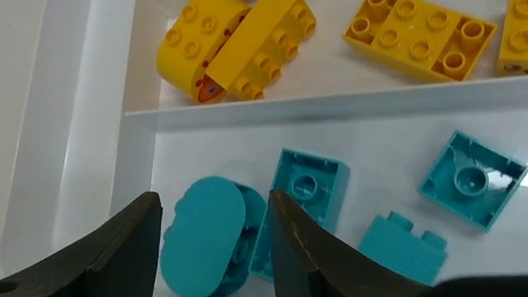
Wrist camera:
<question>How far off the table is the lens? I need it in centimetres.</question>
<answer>23.6</answer>
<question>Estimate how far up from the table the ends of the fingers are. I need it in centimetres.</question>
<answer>10.6</answer>
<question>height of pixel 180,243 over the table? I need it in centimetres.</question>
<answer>3.6</answer>
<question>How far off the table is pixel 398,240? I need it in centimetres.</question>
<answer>3.4</answer>
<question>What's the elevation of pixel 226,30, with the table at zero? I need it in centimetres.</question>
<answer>3.7</answer>
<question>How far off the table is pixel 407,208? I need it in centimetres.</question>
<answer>0.0</answer>
